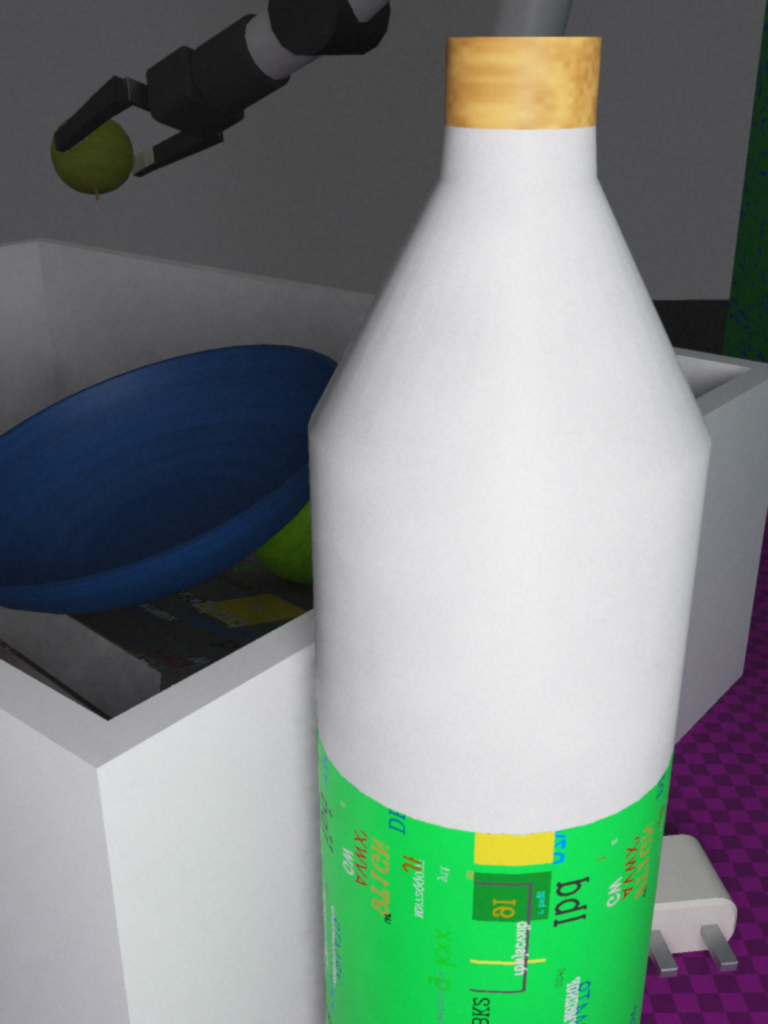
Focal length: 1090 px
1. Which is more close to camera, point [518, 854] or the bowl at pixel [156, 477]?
point [518, 854]
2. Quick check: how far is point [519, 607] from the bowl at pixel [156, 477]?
32.7 centimetres
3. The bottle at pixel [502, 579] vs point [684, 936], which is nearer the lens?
the bottle at pixel [502, 579]
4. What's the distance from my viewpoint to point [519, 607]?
21.0 centimetres
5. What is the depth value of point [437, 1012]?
25.6 centimetres
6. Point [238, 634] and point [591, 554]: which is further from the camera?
point [238, 634]
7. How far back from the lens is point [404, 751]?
23.1 centimetres
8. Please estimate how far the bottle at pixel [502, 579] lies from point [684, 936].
25.5 centimetres
